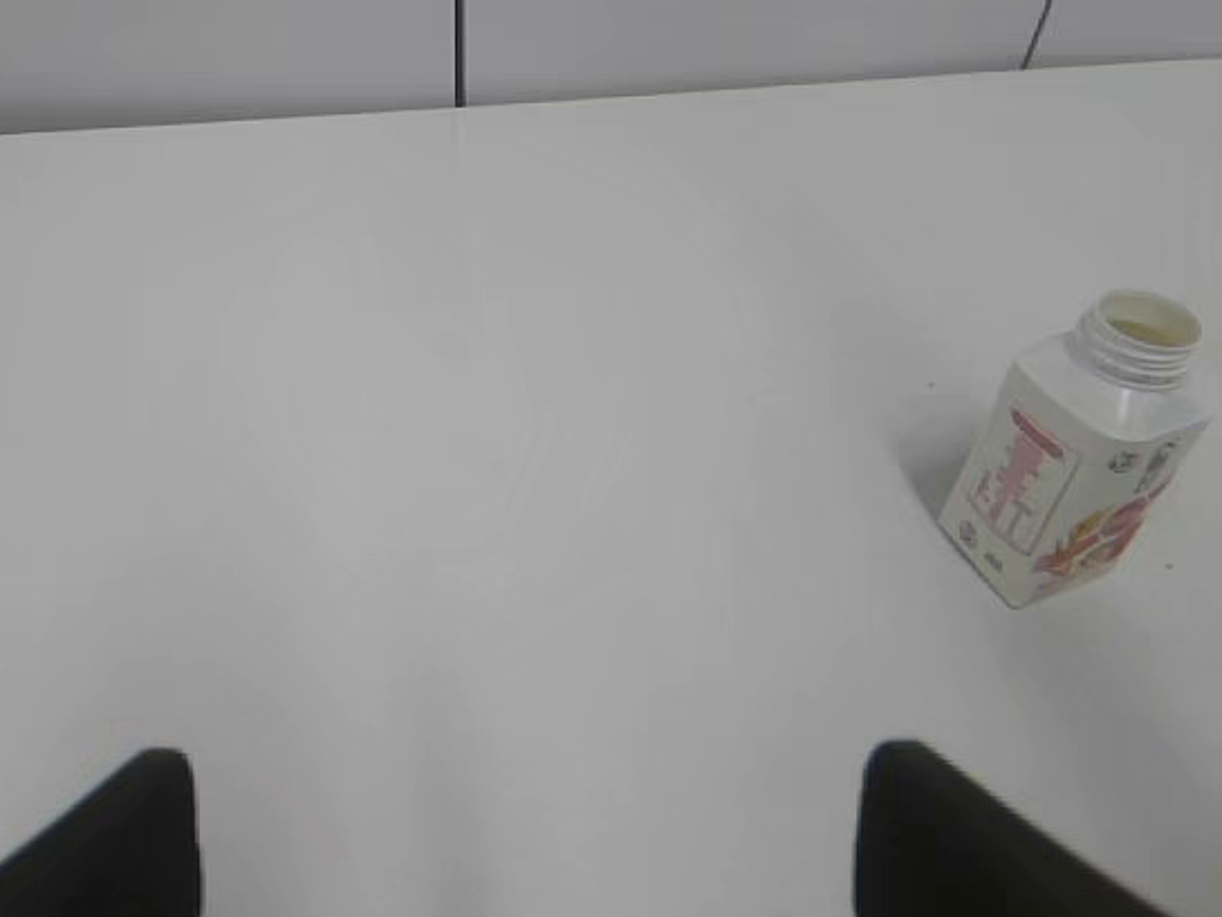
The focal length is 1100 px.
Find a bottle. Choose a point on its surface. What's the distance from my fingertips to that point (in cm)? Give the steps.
Where the fingertips would meet: pixel (529, 827), depth ~ 12.0 cm
Bottle: pixel (1099, 413), depth ~ 31.7 cm
Forward = object depth - fingertip depth = 31.7 - 12.0 = 19.7 cm
Right of the fingertips ~ 16.7 cm
Down from the fingertips ~ -6.0 cm
Straight-line distance = sqrt(forward**2 + right**2 + down**2) = sqrt(19.7**2 + 16.7**2 + (-6.0)**2) = 26.5 cm
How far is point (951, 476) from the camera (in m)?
0.413
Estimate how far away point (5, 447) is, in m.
0.430
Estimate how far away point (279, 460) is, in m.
0.423
